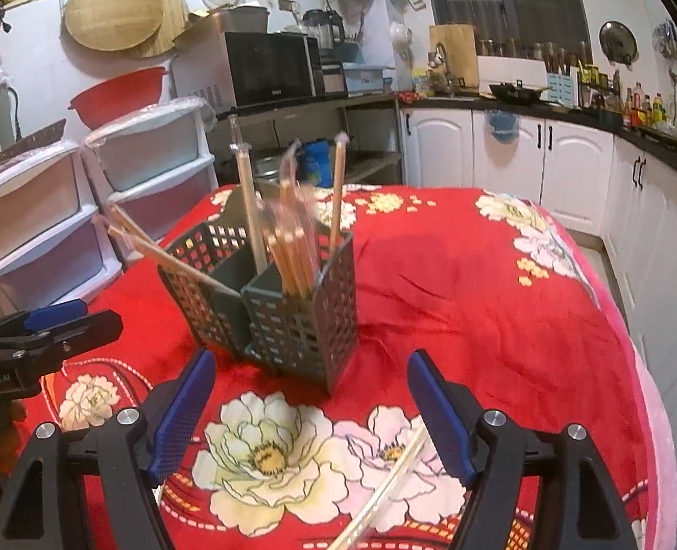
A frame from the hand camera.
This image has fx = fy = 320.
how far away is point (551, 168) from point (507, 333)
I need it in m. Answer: 1.542
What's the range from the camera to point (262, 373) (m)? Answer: 0.285
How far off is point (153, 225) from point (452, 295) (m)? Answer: 0.738
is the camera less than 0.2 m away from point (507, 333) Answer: No.
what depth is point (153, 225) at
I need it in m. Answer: 0.717
